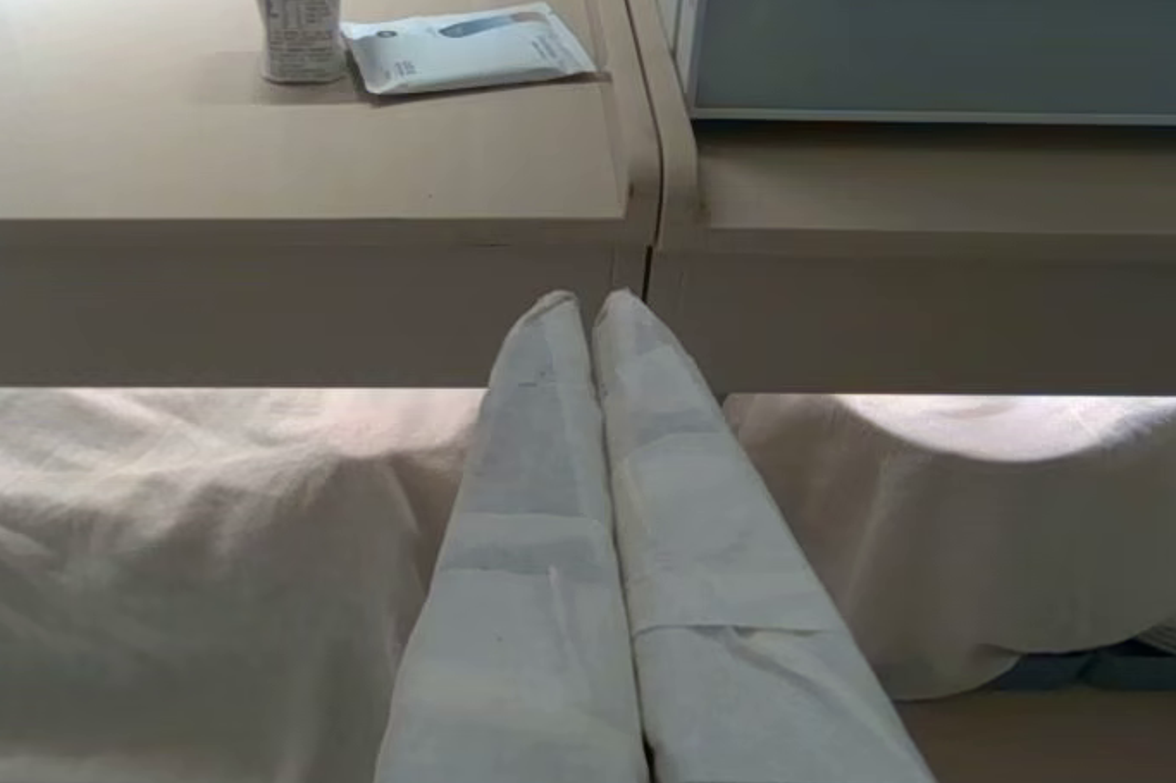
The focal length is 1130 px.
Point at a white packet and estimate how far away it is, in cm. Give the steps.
Pixel: (510, 43)
Edges: (355, 63), (574, 37)
Size in pixels = √((574 − 355)² + (63 − 37)²) = 221 px
Real size ≈ 12.2 cm
Distance = focal length × real size / size in pixels = 1130 × 12.2 / 221 = 62.4 cm
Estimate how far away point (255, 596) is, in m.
0.79
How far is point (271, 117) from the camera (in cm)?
55.5
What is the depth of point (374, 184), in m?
0.50
